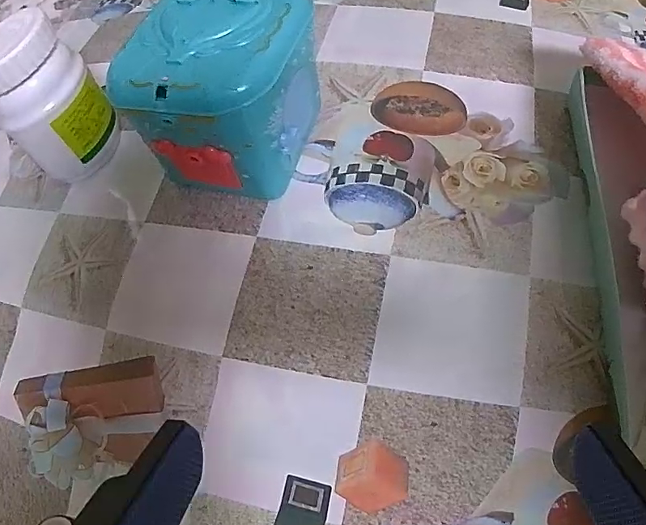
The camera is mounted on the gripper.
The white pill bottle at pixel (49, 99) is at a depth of 223 millimetres.
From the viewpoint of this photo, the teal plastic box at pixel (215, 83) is 177 millimetres away.
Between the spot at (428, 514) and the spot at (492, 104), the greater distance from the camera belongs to the spot at (492, 104).
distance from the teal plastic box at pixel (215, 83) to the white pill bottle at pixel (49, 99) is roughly 114 millimetres
